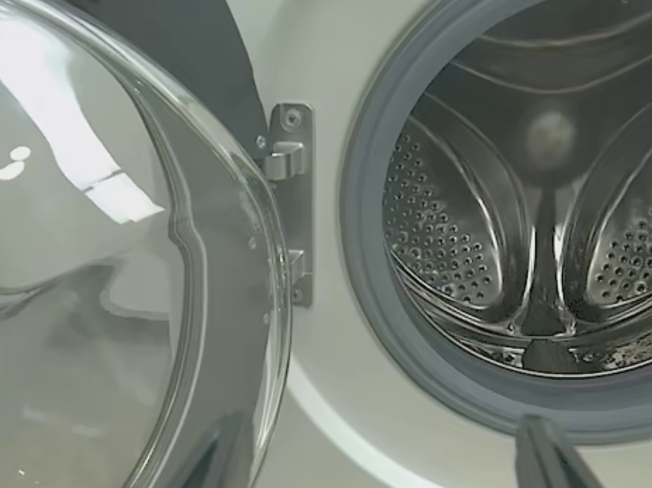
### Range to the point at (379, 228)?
Approx. 17.9 inches

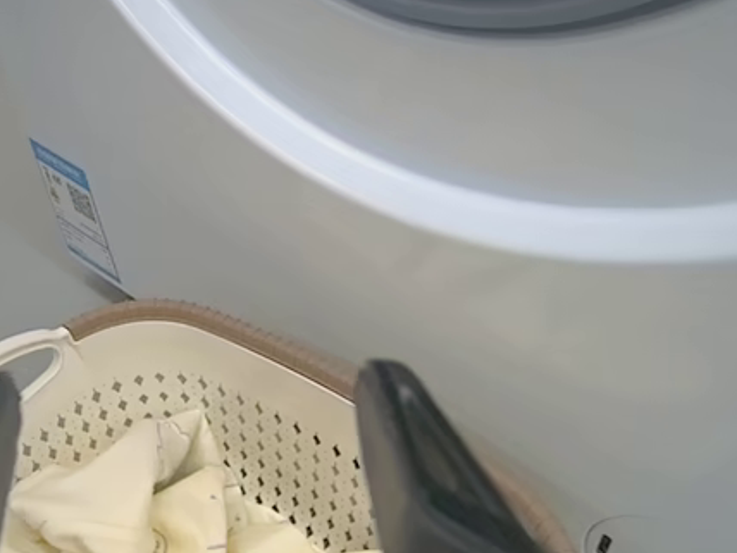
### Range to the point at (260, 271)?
Approx. 18.0 inches

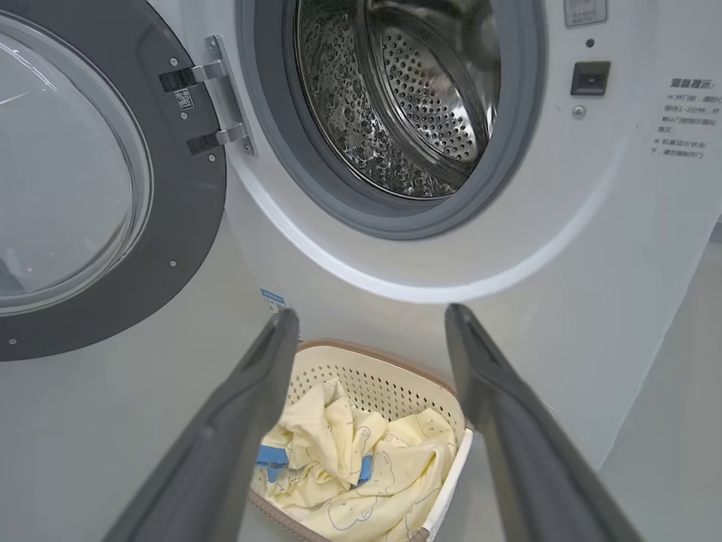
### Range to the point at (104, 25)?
Approx. 13.9 inches

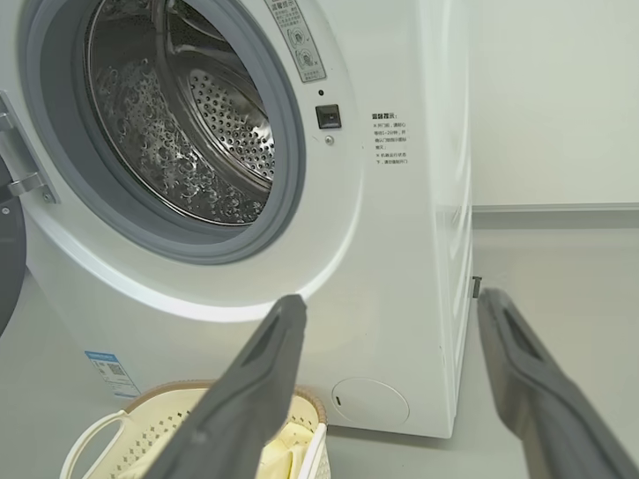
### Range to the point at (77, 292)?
Approx. 25.9 inches

